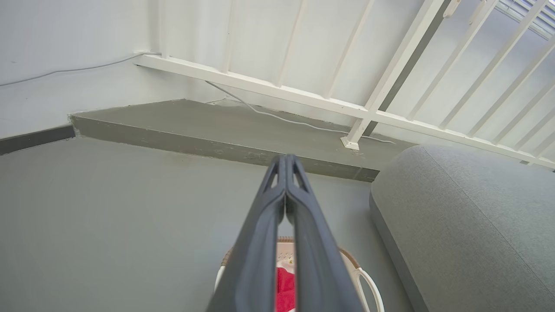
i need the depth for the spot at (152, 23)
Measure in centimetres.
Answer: That's 59.5 centimetres.
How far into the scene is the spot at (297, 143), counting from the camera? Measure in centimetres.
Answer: Estimated at 81.6 centimetres.
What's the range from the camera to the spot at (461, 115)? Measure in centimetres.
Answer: Looks like 90.1 centimetres.
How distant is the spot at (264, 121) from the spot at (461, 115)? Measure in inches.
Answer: approx 33.8 inches
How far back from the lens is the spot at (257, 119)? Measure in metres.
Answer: The spot at (257, 119) sits about 0.872 metres away.
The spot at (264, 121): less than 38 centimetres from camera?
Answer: no
